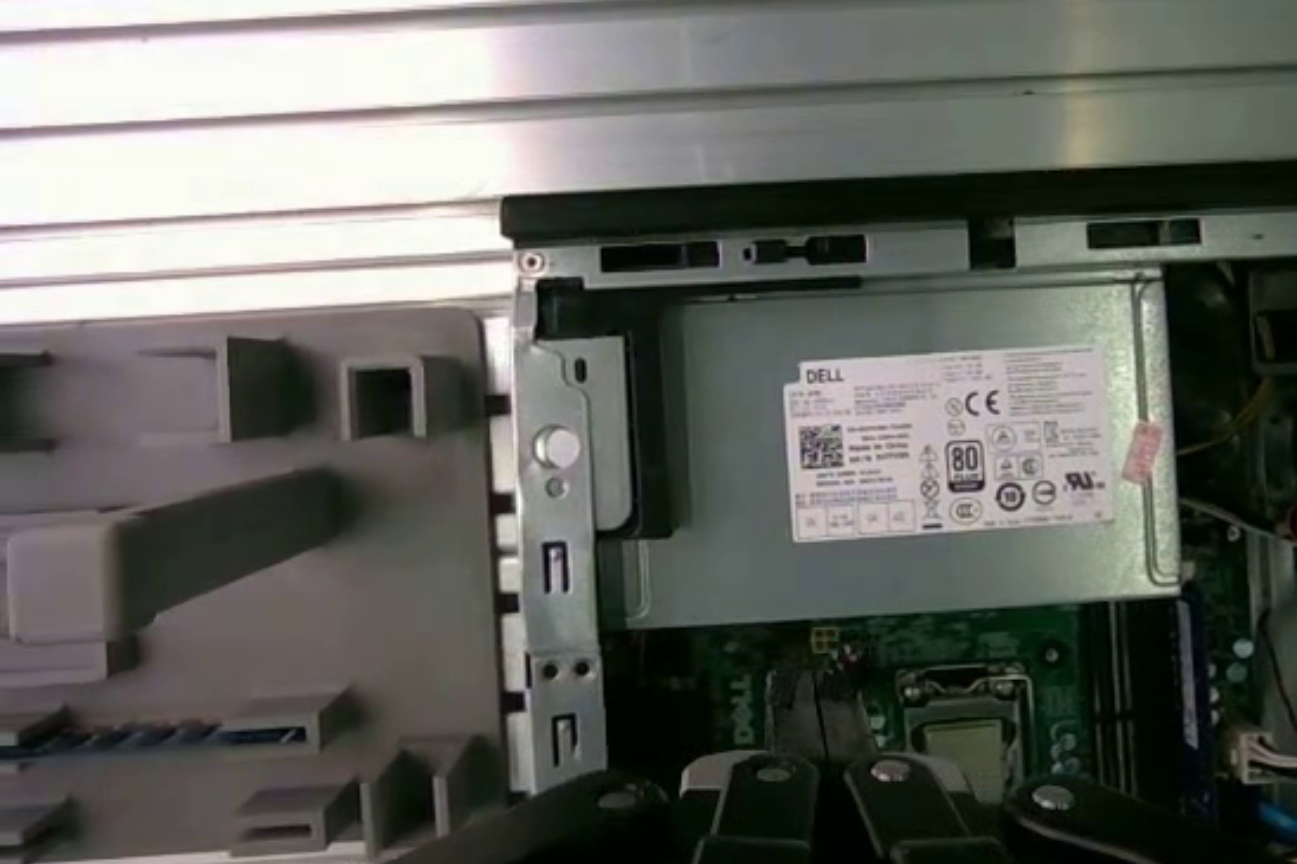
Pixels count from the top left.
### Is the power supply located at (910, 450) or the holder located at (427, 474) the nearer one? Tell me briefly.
Should be the power supply.

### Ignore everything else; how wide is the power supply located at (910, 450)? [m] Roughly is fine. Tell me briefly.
Around 0.08 metres across.

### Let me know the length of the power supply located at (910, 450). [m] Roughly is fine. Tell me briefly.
I'd put the power supply located at (910, 450) at 0.11 metres.

